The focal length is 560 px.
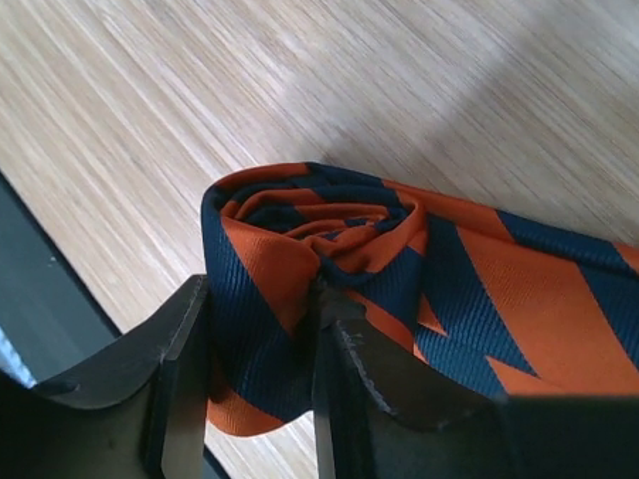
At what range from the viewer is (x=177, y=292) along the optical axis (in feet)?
0.396

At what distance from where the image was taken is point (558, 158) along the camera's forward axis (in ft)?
0.455

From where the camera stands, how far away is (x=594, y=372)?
0.135 meters

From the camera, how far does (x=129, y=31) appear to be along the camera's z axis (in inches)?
8.06

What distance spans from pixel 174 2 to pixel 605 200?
0.488ft

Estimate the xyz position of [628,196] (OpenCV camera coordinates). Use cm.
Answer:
(7.1, -1.0, 13.4)

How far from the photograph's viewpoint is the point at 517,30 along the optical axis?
13.4 cm

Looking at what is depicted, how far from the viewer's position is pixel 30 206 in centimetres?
29.1

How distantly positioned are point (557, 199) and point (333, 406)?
8.8 centimetres

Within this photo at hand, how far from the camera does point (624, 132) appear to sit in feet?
0.426

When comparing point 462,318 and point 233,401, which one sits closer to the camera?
point 233,401

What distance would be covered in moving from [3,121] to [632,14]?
0.281m

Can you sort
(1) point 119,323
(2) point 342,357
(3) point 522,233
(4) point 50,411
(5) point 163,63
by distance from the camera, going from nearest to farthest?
(4) point 50,411, (2) point 342,357, (3) point 522,233, (5) point 163,63, (1) point 119,323

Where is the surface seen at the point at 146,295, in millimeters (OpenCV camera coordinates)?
(-81, 26, 255)

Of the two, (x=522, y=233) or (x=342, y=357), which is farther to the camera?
(x=522, y=233)

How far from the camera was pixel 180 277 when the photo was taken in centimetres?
23.6

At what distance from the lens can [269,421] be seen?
0.126m

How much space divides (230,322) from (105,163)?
0.149m

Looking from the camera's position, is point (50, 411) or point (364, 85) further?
point (364, 85)

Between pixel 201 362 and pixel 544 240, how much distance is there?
0.091m

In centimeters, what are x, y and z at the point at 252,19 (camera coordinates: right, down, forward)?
(-2.1, -7.0, 17.3)

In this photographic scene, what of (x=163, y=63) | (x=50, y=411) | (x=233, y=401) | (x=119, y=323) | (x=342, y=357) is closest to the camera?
(x=50, y=411)
